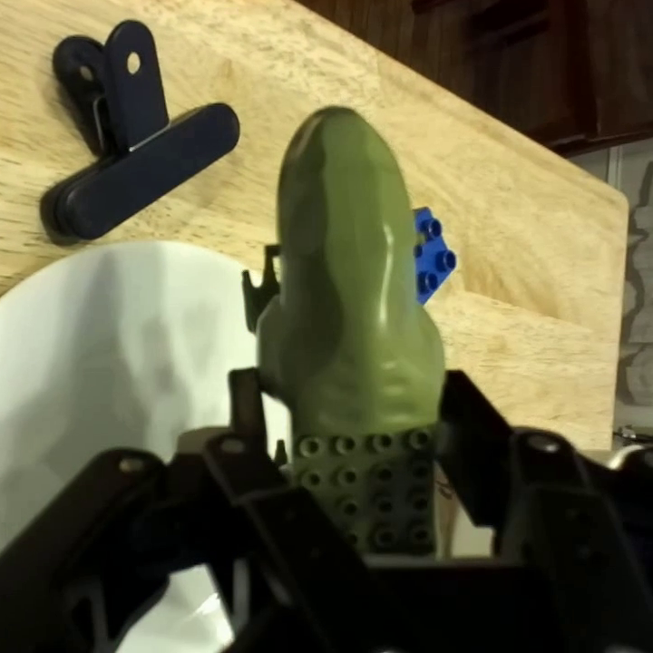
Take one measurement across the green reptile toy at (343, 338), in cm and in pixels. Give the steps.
Real span ≈ 4.0 cm
Endpoints: (258, 357), (432, 320)
Span in pixels = √((432 - 258)² + (357 - 320)²) = 178 px
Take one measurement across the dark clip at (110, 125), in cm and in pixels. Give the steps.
Real span ≈ 6.0 cm
Endpoints: (57, 45), (159, 199)
Span in pixels = √((159 - 57)² + (199 - 45)²) = 185 px
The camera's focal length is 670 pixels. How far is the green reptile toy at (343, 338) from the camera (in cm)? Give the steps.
Distance from the camera = focal length × real span / span in pixels = 670 × 4.0 / 178 = 15.1 cm
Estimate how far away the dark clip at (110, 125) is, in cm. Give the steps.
Distance from the camera = focal length × real span / span in pixels = 670 × 6.0 / 185 = 21.7 cm
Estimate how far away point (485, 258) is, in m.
0.37
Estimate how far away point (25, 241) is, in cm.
22.0
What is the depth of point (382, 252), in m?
0.14
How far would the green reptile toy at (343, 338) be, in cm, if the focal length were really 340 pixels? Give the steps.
Distance from the camera = focal length × real span / span in pixels = 340 × 4.0 / 178 = 7.6 cm
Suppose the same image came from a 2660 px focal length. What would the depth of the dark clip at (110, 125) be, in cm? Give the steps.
Distance from the camera = focal length × real span / span in pixels = 2660 × 6.0 / 185 = 86.3 cm
